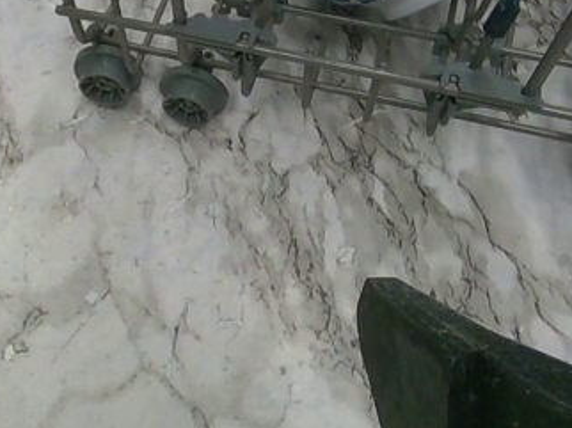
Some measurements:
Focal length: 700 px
Distance, point column 178, row 327 to point column 174, row 411?
[A] 54 mm
[B] 38 mm
=> [B]
Please verify whether the lens is less than 270 mm from point column 484, row 148.
[A] No
[B] Yes
=> [A]
Tell me how far into the scene point column 265, row 189 sits, measured from the camera.
[A] 357 mm
[B] 197 mm
=> [A]
Would you say point column 178, row 327 lies more than 200 mm from where the camera is?
[A] Yes
[B] No
=> [A]
